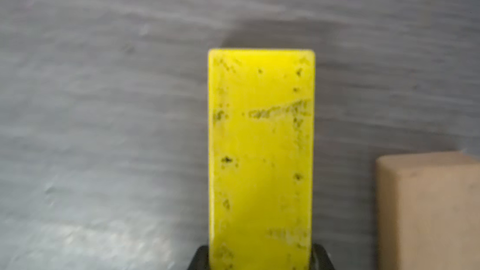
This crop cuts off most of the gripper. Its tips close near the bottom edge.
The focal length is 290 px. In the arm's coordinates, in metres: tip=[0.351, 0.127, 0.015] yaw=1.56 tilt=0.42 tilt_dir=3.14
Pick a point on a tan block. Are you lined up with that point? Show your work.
Tan block: pixel (435, 236)
Where the gripper would land: (265, 259)
Error right in the image ≈ 0.050 m
Error up in the image ≈ 0.013 m
Image right, in the arm's axes = (cos(yaw), sin(yaw)) = (cos(1.56), sin(1.56)) = (0.011, 1.000)
Image up, in the arm's axes = (-sin(yaw), cos(yaw)) = (-1.000, 0.011)
Move = error right · image right + error up · image up = 0.050 · (0.011, 1.000) + 0.013 · (-1.000, 0.011) = (-0.012, 0.050) m
Target = tip + move = (0.351, 0.127) + (-0.012, 0.050) = (0.339, 0.177) m
Distance to move = √((-0.012)² + 0.050²) = 0.051 m
Lined up (within 0.02 m)? 0.051 ≥ 0.02, so no
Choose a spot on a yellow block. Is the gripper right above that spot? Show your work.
Yellow block: pixel (260, 168)
Where the gripper would land: (265, 259)
Error right in the image ≈ -0.001 m
Error up in the image ≈ 0.033 m
Image right, in the arm's axes = (cos(yaw), sin(yaw)) = (cos(1.56), sin(1.56)) = (0.011, 1.000)
Image up, in the arm's axes = (-sin(yaw), cos(yaw)) = (-1.000, 0.011)
Move = error right · image right + error up · image up = -0.001 · (0.011, 1.000) + 0.033 · (-1.000, 0.011) = (-0.033, -0.001) m
Target = tip + move = (0.351, 0.127) + (-0.033, -0.001) = (0.318, 0.126) m
Distance to move = √((-0.033)² + (-0.001)²) = 0.033 m
Lined up (within 0.02 m)? 0.033 ≥ 0.02, so no
